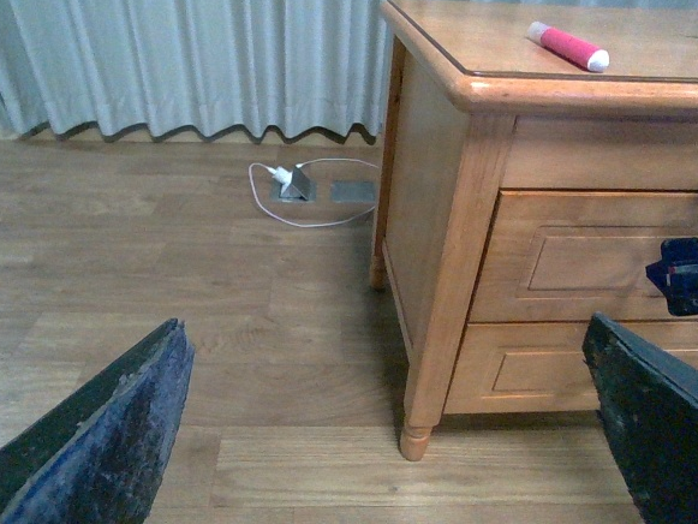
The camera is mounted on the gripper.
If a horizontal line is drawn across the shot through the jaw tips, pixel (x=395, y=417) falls below it.
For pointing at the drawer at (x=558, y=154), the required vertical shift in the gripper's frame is down.
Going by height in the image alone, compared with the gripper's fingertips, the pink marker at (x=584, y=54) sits higher.
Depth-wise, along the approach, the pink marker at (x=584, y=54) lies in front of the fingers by 29.7 cm.
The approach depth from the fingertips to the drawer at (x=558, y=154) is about 28.4 cm.
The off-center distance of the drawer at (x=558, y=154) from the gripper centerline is 16.8 cm to the right.
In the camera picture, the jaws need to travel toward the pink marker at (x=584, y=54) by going up.
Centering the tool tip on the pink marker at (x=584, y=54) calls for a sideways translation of 17.6 cm to the right.
